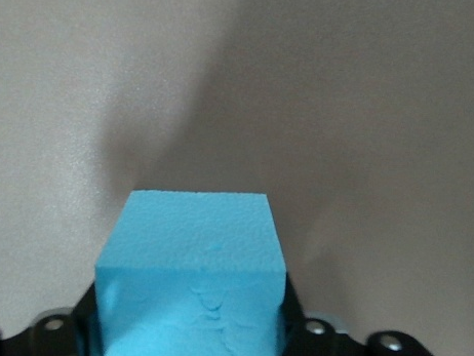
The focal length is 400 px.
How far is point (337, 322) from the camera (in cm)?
19.2
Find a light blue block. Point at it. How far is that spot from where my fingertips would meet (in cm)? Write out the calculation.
Where the fingertips would meet: pixel (194, 300), depth ≈ 16.4 cm
Light blue block: pixel (190, 266), depth ≈ 12.3 cm
Forward = object depth − fingertip depth = 12.3 − 16.4 = -4.1 cm
Right of the fingertips ≈ 0.1 cm
Down from the fingertips ≈ -2.6 cm
Straight-line distance = √(forward² + right² + down²) = √((-4.1)² + 0.1² + (-2.6)²) = 4.9 cm
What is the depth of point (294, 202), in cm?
17.6
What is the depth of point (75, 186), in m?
0.172
